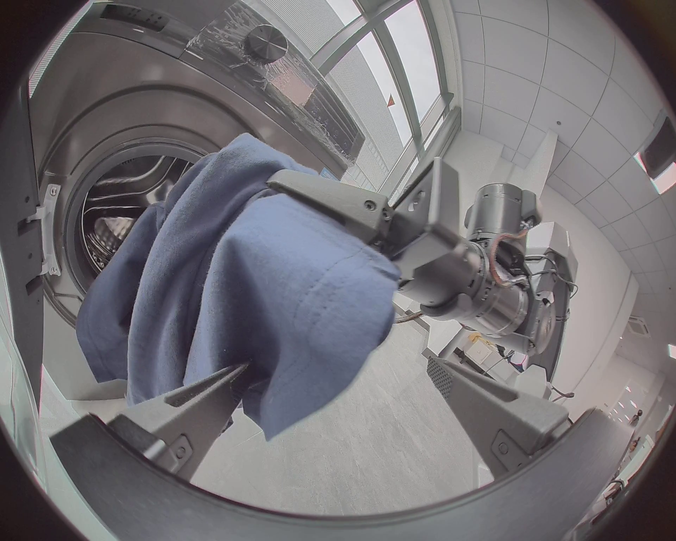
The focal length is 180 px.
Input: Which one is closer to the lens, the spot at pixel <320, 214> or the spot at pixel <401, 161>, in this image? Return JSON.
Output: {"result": "spot at pixel <320, 214>"}
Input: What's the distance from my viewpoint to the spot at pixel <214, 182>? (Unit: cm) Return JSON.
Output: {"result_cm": 8.0}
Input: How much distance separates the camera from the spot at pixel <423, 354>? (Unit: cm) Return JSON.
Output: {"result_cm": 162.6}
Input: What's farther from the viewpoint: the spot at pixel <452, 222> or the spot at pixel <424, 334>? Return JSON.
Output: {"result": "spot at pixel <424, 334>"}
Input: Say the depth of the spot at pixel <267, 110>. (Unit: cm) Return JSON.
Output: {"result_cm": 20.1}
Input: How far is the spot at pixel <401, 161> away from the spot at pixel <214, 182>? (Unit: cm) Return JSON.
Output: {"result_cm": 229.5}
